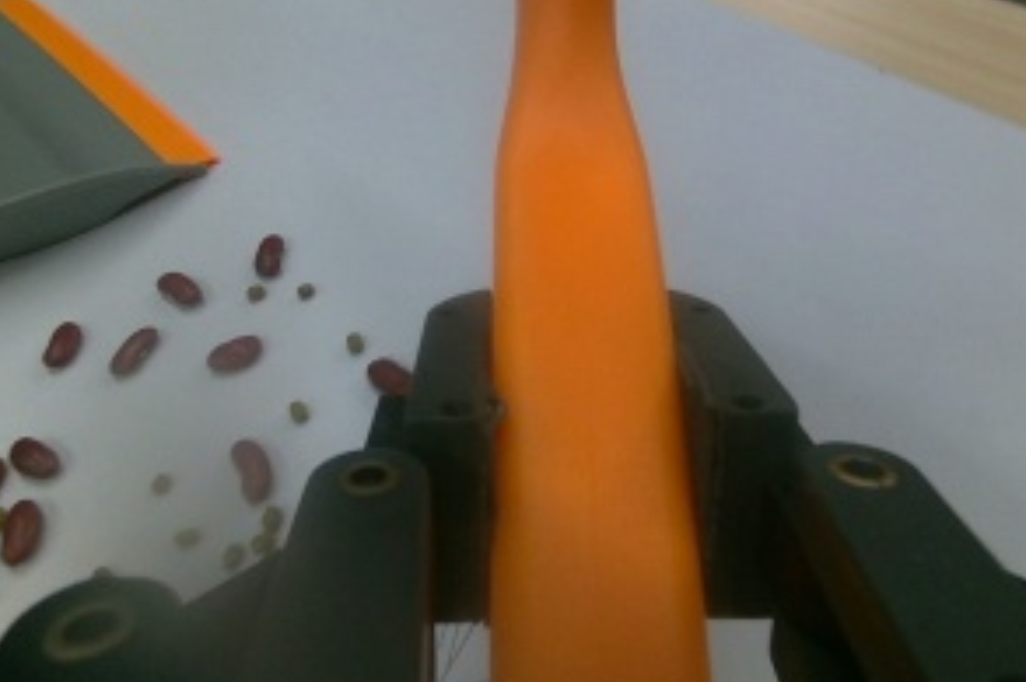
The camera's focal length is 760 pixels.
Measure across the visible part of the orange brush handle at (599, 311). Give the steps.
Actual size: about 1.9 cm
Edge pixels: (495, 311), (667, 311)
Size in the image = 667 - 495 = 172 px
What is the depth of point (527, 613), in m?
0.073
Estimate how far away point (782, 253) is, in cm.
21.1
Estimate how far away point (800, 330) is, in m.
0.195
